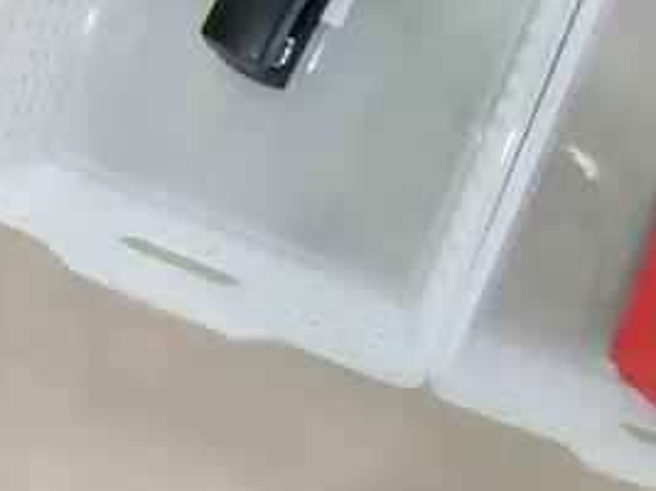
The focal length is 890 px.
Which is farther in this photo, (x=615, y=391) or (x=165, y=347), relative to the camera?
(x=165, y=347)

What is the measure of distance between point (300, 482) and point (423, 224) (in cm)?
13.9

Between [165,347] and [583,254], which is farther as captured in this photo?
[165,347]

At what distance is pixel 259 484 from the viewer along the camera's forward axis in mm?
424

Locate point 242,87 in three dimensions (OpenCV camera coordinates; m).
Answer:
(-0.039, -0.069, 0.390)

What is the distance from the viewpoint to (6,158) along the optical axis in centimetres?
36.9

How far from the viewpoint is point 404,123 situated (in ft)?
1.253

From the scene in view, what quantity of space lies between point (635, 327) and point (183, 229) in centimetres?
19.7

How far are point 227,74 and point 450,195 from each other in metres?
0.112

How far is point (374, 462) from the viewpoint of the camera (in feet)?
1.354

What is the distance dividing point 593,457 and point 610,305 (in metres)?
0.084

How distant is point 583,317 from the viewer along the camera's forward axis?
382 millimetres

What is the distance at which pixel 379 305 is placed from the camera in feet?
1.253

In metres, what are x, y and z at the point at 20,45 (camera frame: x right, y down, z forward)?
(-0.131, -0.082, 0.354)

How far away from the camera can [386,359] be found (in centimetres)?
33.0

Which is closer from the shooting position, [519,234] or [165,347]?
[519,234]

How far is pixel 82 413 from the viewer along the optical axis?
17.04 inches

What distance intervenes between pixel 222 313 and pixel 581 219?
0.160 m

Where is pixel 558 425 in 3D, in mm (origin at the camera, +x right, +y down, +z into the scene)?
(85, 68, 322)

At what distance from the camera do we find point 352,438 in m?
0.412

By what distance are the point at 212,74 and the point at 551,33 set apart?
152 mm
